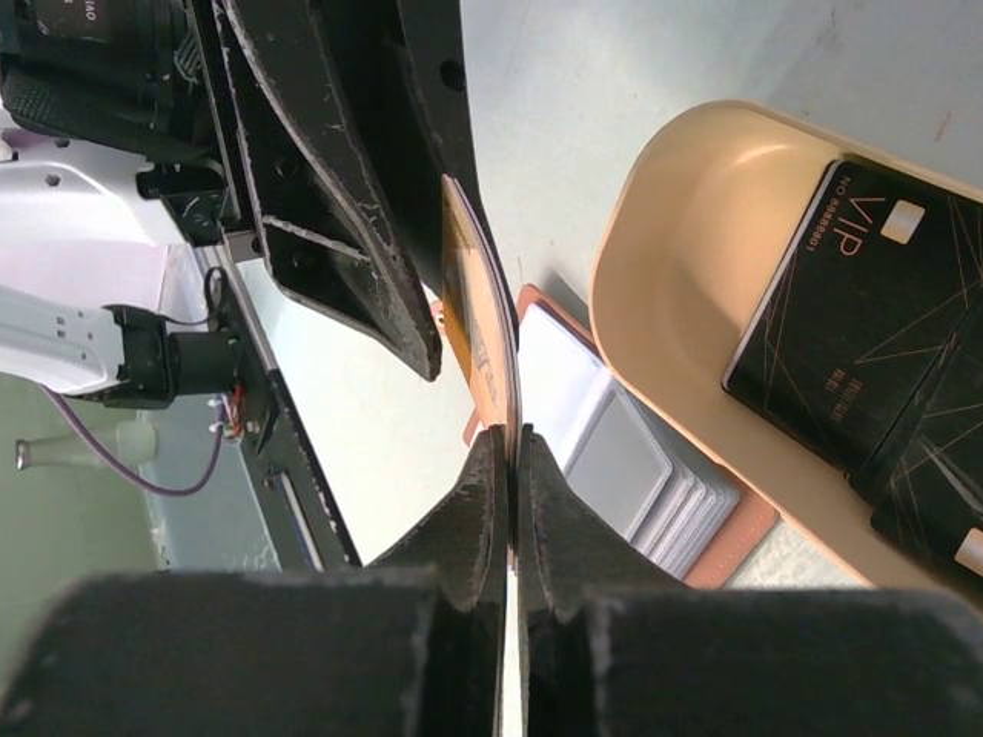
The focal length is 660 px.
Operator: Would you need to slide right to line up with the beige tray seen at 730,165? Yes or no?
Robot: Yes.
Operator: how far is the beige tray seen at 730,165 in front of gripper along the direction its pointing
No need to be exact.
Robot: 130 millimeters.
